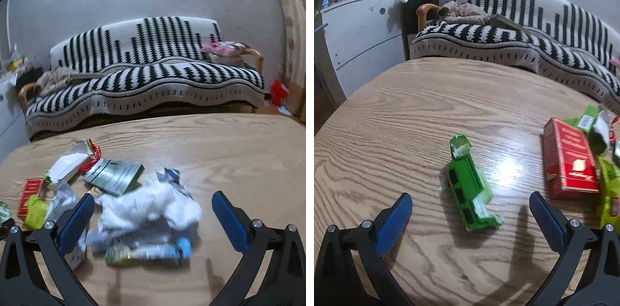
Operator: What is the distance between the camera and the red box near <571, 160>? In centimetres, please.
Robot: Roughly 11.6 centimeters.
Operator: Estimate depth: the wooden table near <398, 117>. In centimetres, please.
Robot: Roughly 17.7 centimeters.
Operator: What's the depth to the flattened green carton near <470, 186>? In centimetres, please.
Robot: Roughly 9.7 centimeters from the viewpoint.
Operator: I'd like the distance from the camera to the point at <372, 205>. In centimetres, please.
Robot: That's 11.1 centimeters.
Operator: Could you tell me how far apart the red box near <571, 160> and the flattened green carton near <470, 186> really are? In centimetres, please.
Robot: I'd say 10.3 centimeters.
